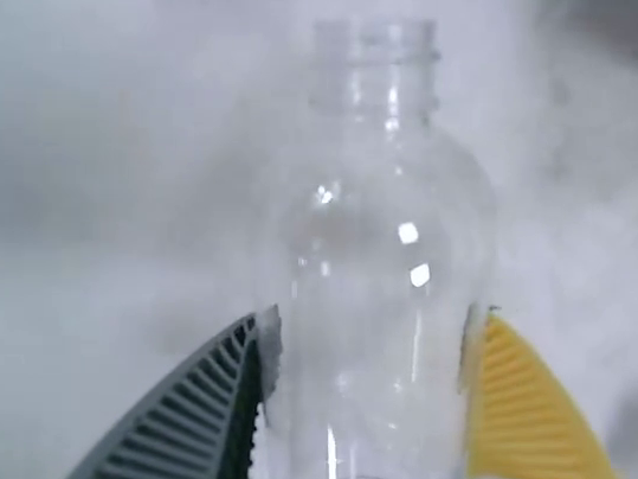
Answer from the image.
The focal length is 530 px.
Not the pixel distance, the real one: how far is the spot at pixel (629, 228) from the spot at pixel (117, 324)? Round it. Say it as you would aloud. thirteen centimetres
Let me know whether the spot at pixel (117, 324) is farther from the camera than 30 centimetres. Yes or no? no
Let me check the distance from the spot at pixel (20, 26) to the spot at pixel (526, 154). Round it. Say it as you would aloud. eleven centimetres
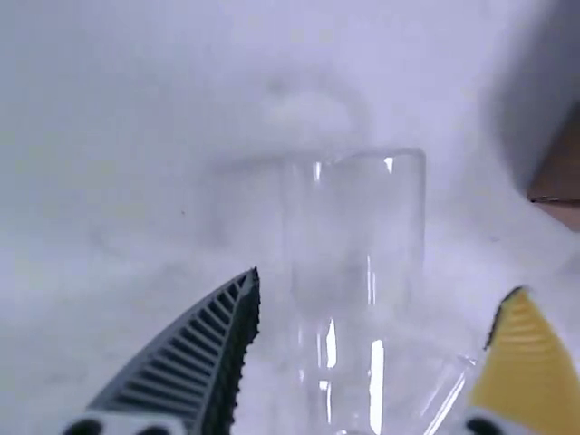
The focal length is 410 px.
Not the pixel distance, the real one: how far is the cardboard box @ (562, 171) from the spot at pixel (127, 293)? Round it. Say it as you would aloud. sixteen centimetres
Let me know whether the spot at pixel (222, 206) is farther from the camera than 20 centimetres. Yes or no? no
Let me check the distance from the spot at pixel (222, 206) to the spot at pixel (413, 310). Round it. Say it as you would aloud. eight centimetres
